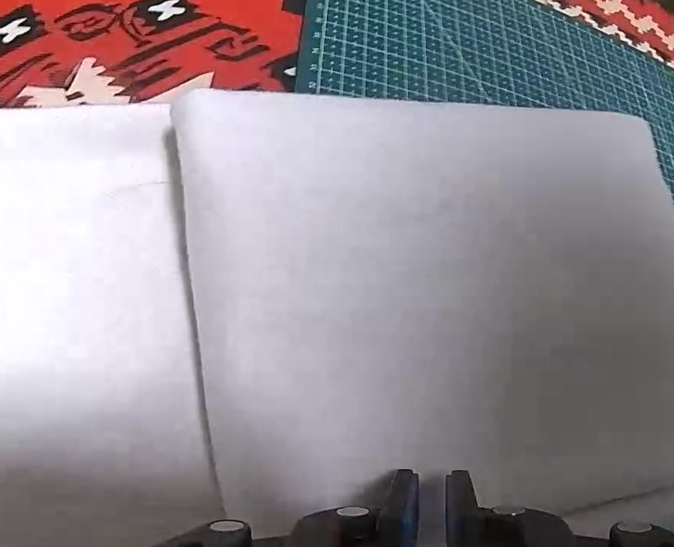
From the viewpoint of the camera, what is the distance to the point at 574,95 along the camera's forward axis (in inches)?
10.67

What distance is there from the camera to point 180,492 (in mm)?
144

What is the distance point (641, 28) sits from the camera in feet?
1.108

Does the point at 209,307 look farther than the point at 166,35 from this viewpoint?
No

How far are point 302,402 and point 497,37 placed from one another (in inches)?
8.33

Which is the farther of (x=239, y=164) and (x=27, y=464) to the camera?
(x=239, y=164)

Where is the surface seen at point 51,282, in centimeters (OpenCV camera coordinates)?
(-8.4, 0.0, 15.2)

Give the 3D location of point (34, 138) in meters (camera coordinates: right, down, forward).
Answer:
(-0.100, -0.046, 0.163)

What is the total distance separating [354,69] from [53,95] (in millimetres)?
119

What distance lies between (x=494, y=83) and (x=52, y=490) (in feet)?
0.791

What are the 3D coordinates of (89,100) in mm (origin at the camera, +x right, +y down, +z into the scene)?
(-89, -62, 181)

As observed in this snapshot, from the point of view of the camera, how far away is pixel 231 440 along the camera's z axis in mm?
151

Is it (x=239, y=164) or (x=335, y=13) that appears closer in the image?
(x=239, y=164)

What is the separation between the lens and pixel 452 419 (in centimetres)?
16.4

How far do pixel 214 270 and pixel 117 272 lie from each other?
0.030m

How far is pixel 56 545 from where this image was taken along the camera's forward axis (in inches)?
4.95

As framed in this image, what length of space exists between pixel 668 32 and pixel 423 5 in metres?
0.234

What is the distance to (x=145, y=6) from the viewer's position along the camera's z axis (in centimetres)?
20.4

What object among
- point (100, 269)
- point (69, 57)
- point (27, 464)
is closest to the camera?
point (27, 464)

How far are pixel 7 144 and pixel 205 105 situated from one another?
67 millimetres

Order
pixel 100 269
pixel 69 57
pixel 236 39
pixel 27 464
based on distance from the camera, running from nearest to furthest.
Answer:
pixel 27 464 < pixel 100 269 < pixel 69 57 < pixel 236 39

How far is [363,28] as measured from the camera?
0.236 metres

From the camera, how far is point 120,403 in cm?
14.7
